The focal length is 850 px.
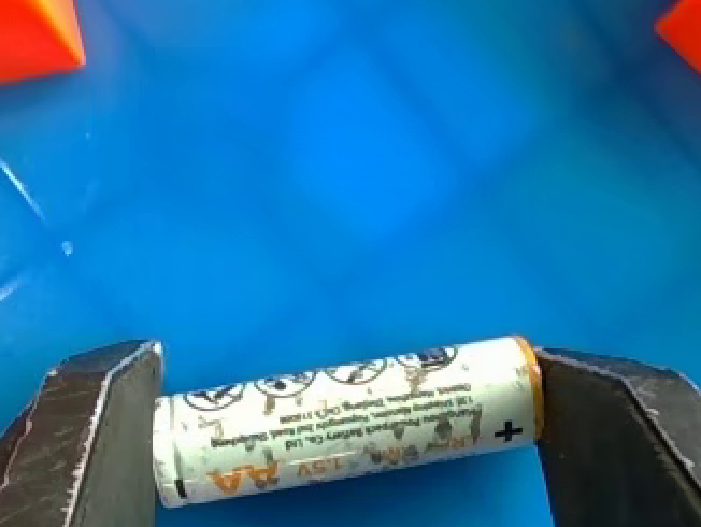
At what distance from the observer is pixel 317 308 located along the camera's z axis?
0.382 ft

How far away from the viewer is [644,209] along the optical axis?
12.3cm

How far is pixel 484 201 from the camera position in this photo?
12.1cm

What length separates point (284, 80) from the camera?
121 millimetres

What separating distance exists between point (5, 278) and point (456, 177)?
64 millimetres

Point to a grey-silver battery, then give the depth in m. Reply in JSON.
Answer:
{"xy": [347, 418], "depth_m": 0.104}

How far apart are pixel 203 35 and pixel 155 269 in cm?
3.4

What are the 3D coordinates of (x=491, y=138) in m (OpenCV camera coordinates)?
(0.019, -0.017, 0.123)

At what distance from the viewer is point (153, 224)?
116 mm

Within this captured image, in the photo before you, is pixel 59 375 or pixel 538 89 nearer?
pixel 59 375

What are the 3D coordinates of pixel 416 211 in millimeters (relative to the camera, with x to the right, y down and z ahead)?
(9, -7, 120)

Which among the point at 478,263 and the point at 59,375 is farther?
the point at 478,263

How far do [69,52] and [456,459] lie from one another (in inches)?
2.97

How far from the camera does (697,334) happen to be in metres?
0.12

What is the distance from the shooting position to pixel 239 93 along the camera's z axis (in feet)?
0.39

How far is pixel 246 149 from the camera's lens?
0.391 feet

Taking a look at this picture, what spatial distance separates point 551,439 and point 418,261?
30mm
